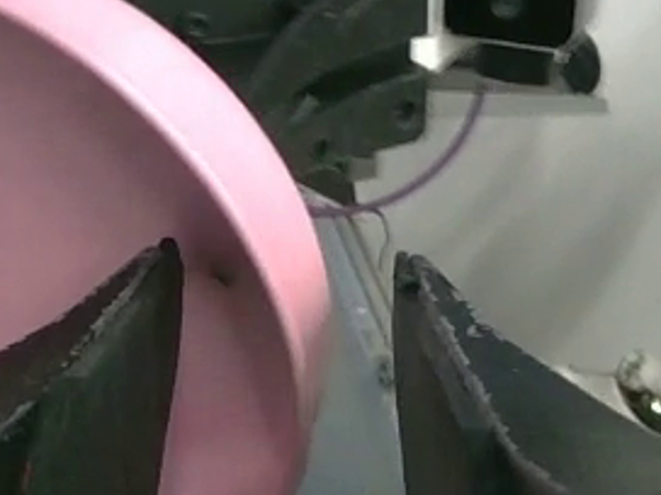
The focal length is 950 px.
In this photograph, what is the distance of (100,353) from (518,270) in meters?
1.487

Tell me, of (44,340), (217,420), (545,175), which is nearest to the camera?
(44,340)

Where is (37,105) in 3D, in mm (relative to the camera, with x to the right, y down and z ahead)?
(-47, -23, 150)

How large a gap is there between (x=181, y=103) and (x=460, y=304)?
0.144 feet

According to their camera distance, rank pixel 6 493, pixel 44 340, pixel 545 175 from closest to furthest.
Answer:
pixel 6 493 < pixel 44 340 < pixel 545 175

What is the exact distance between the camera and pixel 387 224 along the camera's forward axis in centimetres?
136.6

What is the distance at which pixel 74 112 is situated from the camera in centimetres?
14.7

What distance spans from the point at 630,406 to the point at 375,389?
1.073 feet

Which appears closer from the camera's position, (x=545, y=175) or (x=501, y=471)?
(x=501, y=471)

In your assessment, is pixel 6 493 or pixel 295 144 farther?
pixel 295 144

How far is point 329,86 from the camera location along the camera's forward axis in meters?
0.235

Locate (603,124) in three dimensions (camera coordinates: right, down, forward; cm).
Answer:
(39.3, -17.7, 135.9)

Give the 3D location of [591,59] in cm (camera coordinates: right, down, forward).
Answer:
(29.2, -21.0, 105.0)

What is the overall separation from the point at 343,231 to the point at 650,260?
76.7 cm

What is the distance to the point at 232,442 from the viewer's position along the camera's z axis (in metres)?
0.158

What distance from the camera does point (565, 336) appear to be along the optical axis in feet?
5.779

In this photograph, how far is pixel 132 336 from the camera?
112mm

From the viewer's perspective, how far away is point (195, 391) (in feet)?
0.520

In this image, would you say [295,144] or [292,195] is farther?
[295,144]

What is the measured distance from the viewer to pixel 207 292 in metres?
0.149

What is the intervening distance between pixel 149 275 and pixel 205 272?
0.020 meters

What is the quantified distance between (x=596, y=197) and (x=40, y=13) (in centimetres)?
143.5

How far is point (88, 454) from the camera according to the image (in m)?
0.092
